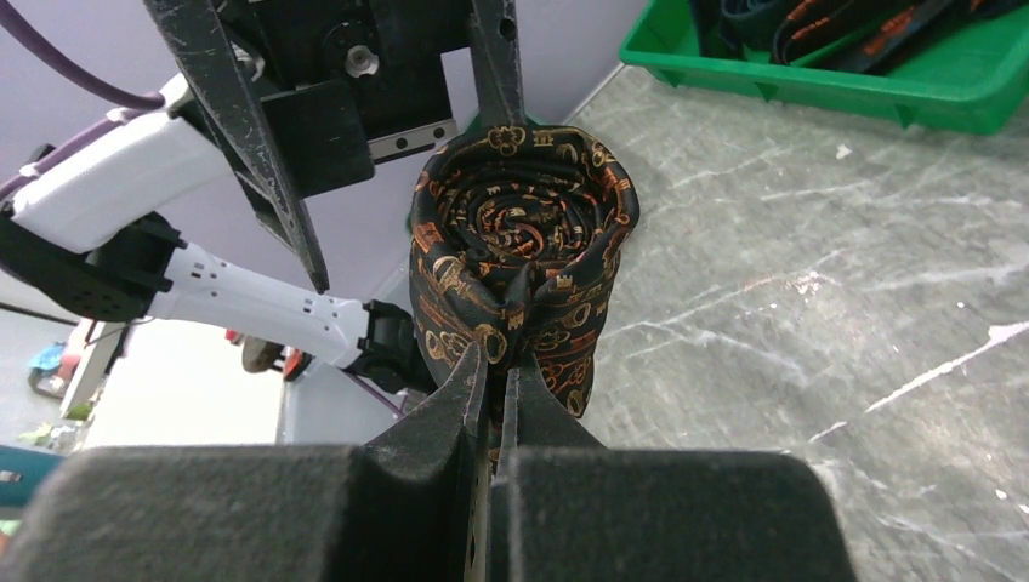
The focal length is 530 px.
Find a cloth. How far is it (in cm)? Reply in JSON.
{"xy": [527, 205], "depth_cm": 15.8}
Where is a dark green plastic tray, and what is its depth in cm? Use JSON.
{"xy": [955, 90], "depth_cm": 32.0}
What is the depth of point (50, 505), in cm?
3.1
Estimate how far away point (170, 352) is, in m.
2.309
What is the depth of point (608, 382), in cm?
50.2
